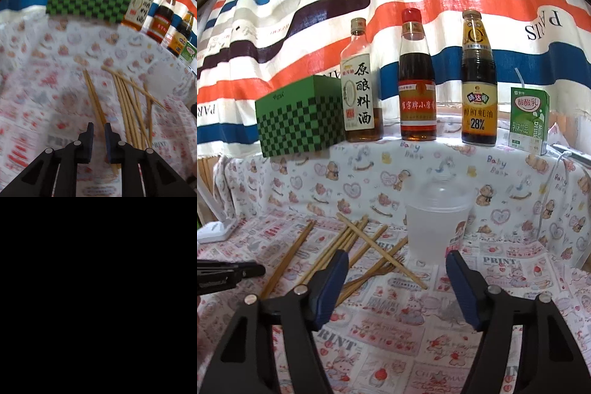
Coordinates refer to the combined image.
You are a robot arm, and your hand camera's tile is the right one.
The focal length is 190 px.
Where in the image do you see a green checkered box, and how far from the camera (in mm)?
(299, 118), 266 mm

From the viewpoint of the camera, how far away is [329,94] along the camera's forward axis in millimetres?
277

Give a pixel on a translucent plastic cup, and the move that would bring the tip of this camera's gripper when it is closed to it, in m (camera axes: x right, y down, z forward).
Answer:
[436, 227], offset (0.046, -0.007, 0.080)

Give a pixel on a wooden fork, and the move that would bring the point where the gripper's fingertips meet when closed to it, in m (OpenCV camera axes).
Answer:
(387,268), offset (-0.013, 0.052, 0.107)

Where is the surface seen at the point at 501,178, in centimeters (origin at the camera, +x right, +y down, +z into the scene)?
(16.3, -3.0, 24.6)

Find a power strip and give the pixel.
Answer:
[574, 156]

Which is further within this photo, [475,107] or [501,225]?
[501,225]

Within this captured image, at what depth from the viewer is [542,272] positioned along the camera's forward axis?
181 millimetres

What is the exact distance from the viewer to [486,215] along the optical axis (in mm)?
282

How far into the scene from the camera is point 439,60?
25.2cm

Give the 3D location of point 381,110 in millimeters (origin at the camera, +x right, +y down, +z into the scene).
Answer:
(-24, -156, 309)

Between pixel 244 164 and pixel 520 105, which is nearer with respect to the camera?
pixel 520 105

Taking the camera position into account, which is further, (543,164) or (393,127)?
(393,127)

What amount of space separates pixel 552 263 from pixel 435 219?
0.20 m

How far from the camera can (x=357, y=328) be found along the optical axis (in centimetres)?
15.1

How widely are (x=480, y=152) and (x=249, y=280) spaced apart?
393 millimetres

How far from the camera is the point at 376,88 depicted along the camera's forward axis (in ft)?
0.94

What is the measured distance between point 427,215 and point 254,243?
32.7 cm

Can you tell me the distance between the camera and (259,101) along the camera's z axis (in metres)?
0.27

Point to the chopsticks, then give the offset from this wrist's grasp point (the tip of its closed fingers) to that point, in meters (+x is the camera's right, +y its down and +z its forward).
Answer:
[349, 242], offset (-0.074, 0.030, 0.155)

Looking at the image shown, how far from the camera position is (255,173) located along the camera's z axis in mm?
385

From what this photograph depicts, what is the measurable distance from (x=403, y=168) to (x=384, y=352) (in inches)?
9.74

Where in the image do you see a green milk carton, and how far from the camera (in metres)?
(529, 121), 0.218 metres
